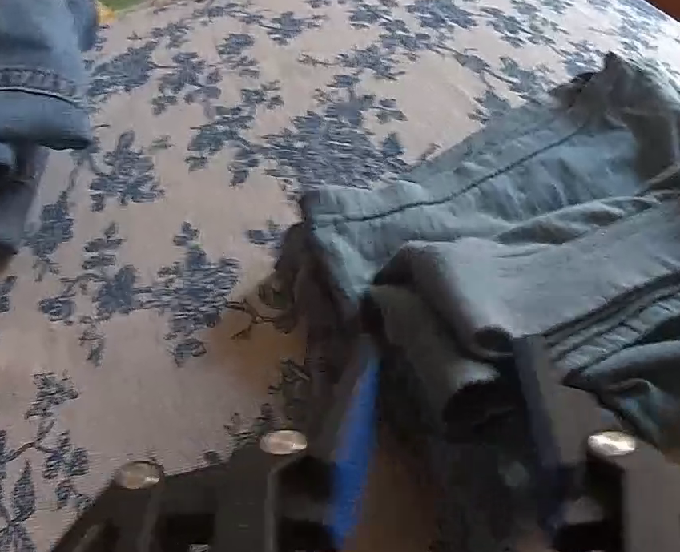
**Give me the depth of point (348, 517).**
0.075 metres

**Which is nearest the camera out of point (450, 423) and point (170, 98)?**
Point (450, 423)

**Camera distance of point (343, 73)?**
0.255 metres

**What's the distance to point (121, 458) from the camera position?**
0.139 metres

